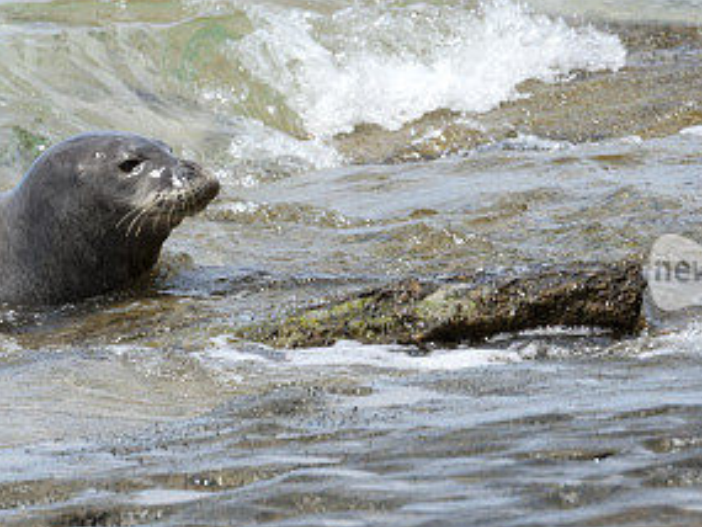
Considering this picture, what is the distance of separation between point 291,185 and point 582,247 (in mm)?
5353

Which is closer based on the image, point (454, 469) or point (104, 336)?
point (454, 469)

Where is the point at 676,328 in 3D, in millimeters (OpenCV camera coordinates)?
(856, 172, 11931)

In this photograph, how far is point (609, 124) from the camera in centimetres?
2063

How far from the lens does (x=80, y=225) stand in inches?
635

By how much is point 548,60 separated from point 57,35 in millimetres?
2779

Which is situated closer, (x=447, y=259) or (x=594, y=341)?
(x=594, y=341)

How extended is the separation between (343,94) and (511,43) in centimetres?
163

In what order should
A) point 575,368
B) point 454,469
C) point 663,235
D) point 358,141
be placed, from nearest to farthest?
point 454,469, point 575,368, point 663,235, point 358,141

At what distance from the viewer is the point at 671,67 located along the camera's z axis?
23471mm

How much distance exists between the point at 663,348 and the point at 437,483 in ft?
12.6

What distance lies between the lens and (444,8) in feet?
88.3

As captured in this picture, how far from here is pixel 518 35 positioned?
25.9 metres

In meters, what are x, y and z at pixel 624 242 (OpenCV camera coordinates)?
(0.89, -0.07, 14.76)

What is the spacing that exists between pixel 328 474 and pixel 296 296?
6.26m

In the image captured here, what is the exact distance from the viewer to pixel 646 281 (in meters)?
13.0

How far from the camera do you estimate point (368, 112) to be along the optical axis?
2409 cm

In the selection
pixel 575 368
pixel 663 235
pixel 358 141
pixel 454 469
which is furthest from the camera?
pixel 358 141

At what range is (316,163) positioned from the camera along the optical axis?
2201 cm

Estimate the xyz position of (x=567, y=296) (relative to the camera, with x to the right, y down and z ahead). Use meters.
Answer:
(0.58, 0.09, 12.19)

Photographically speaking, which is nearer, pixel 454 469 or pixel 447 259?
pixel 454 469

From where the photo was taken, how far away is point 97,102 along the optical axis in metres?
24.1

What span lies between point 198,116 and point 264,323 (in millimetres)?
10680
